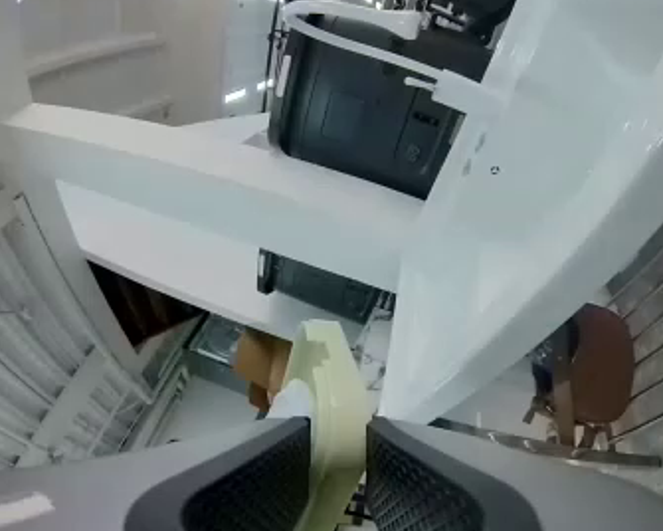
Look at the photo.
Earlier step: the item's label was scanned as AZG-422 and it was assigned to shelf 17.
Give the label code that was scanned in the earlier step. AZG-422
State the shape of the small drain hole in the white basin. The drain hole is small and round.
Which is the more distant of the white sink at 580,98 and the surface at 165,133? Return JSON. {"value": "surface at 165,133"}
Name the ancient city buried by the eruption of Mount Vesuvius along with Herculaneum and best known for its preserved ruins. Pompeii
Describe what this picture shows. A gripper holds a pale yellow object near a glossy white sink with a white faucet, with dark bins, a cardboard box and a brown-backed chair around it.
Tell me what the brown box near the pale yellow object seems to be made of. Cardboard
